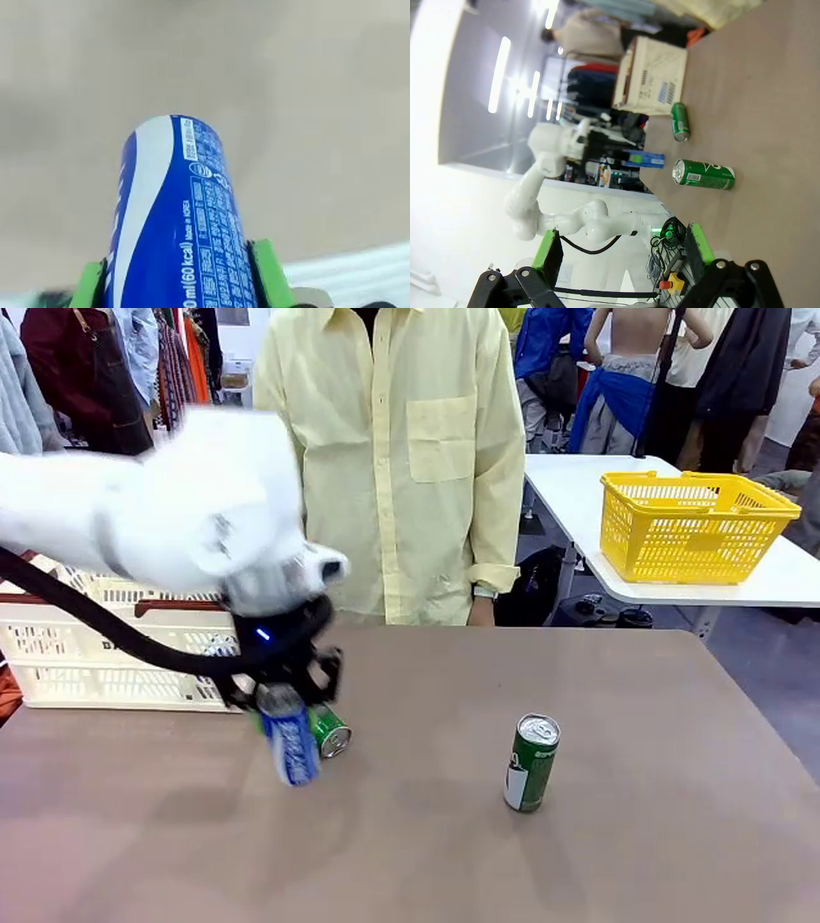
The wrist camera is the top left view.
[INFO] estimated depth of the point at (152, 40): 28 cm
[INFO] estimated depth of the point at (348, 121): 35 cm
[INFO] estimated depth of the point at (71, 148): 30 cm
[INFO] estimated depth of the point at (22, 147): 29 cm
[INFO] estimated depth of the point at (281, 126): 33 cm
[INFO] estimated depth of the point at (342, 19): 31 cm
